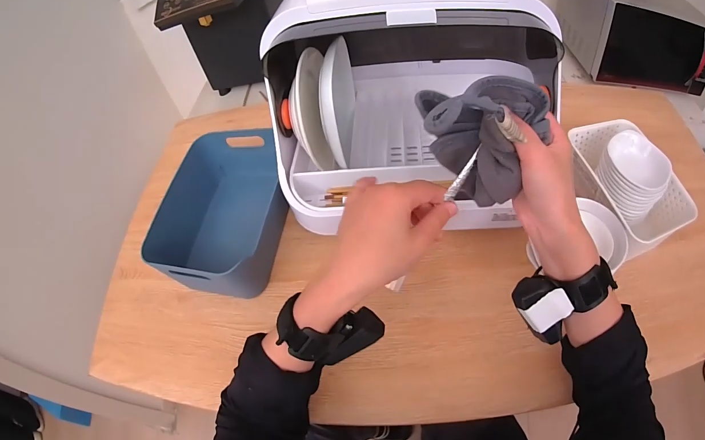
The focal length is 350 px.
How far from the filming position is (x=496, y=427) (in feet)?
1.749

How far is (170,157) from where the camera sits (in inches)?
27.08

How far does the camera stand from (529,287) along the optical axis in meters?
0.273

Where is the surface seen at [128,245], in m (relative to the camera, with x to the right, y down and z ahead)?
(-0.426, 0.049, 0.567)

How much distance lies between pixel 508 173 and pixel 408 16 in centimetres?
18.0

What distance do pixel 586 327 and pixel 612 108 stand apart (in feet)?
1.834

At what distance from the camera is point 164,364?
0.428 m

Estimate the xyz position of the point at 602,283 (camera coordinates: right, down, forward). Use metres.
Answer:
(0.217, 0.056, 0.246)

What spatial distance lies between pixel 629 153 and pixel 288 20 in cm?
46.9

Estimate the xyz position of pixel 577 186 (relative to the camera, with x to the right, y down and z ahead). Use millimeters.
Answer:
(316, -46, 420)

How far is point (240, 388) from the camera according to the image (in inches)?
11.99

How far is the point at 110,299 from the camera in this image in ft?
1.690

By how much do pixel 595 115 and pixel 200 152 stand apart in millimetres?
743

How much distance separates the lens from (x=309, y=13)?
337mm

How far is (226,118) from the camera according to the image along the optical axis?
2.429 ft

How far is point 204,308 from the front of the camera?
471 millimetres

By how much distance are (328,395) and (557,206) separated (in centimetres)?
32.0
